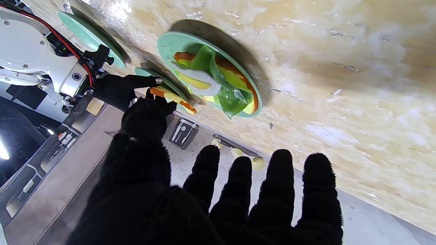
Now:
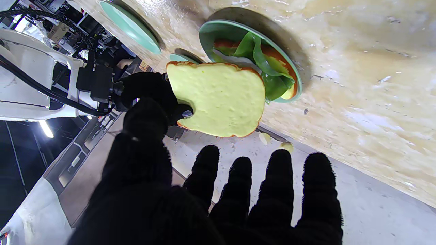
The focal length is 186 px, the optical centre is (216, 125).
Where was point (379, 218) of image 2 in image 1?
[349, 230]
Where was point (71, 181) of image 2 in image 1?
[21, 210]
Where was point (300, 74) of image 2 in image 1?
[259, 88]
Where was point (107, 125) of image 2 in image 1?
[69, 144]
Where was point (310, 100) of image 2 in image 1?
[273, 114]
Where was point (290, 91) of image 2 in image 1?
[251, 105]
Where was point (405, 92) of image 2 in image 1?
[356, 105]
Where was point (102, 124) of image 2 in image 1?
[62, 142]
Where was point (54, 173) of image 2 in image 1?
[1, 201]
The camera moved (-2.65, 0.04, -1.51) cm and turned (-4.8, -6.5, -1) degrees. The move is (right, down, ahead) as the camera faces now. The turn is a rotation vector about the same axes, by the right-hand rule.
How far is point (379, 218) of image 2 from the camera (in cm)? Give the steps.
In image 1: (349, 230)
Lens distortion: small
Corrected for the turn = (349, 230) rotated by (4.8, 6.5, 1) degrees = (375, 221)
Parallax in x = 375 − 379 = -4 px, too small to triangulate
Depth ≈ 45.0 cm
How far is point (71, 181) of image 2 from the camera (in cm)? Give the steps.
In image 1: (21, 210)
Lens distortion: too large to triangulate
Depth ≈ 86.8 cm
